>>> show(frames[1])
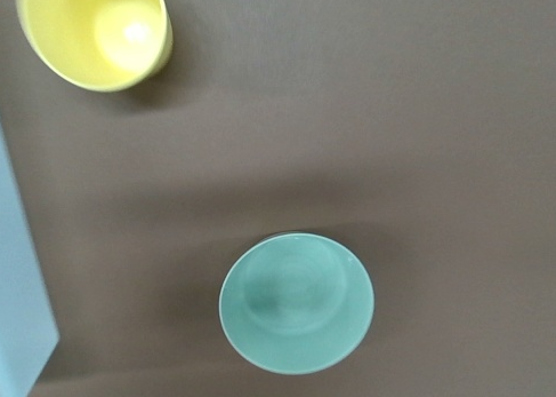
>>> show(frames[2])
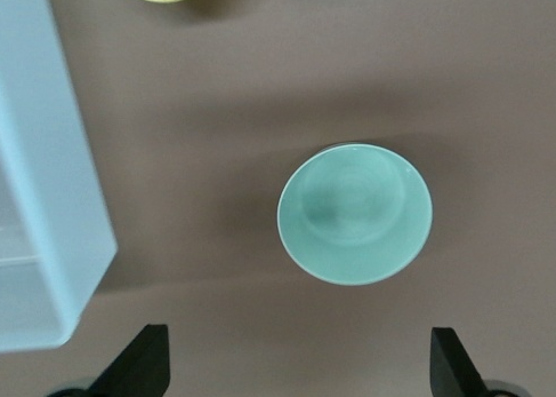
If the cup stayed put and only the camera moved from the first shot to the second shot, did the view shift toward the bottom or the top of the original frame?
the bottom

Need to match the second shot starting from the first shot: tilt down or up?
down

